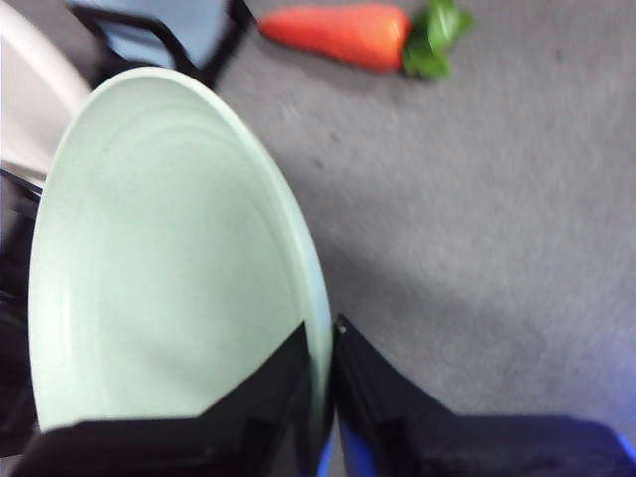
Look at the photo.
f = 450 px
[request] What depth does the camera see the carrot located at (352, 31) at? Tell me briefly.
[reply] 34.1 centimeters from the camera.
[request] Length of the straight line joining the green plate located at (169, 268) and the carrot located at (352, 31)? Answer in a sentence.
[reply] It's about 24.1 centimeters.
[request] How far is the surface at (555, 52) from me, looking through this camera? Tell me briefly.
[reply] About 32.1 centimeters.
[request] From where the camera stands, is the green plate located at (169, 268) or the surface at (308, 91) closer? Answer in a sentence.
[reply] The green plate located at (169, 268) is closer.
